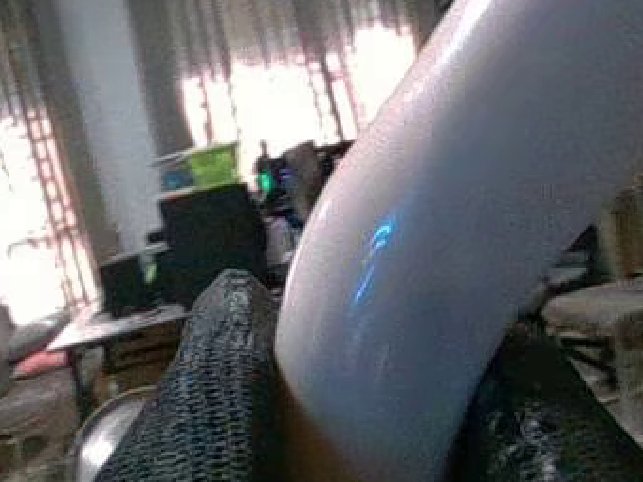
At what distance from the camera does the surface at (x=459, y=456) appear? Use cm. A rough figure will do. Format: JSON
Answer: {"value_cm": 7}
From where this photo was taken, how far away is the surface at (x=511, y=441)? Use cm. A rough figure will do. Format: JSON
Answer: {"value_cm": 7}
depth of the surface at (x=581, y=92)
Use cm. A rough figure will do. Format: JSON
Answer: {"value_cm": 7}
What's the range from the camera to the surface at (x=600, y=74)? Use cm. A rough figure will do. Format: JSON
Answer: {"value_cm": 7}
